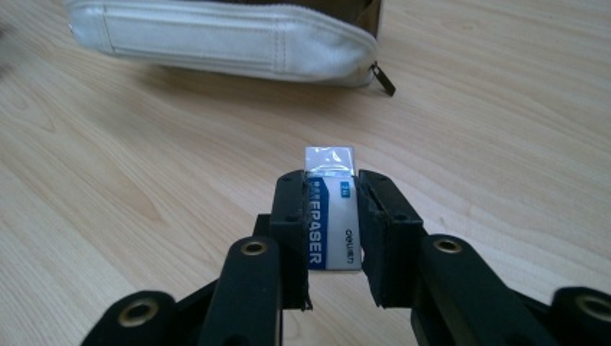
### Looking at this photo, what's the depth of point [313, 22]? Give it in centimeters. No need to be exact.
about 17 centimeters

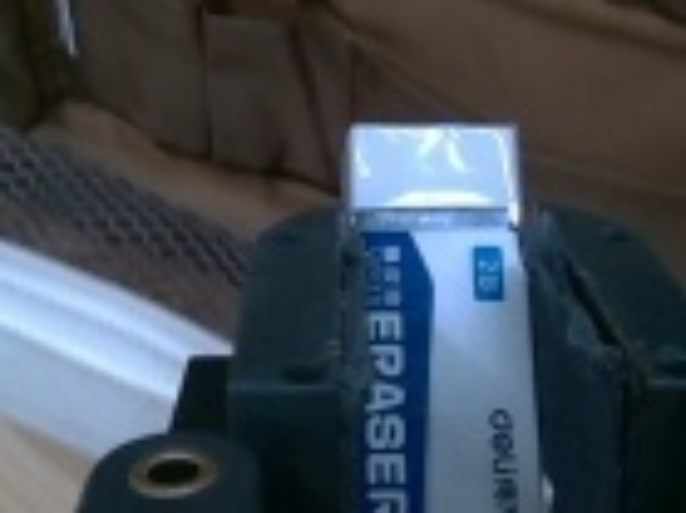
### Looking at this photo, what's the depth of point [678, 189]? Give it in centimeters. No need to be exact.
about 22 centimeters

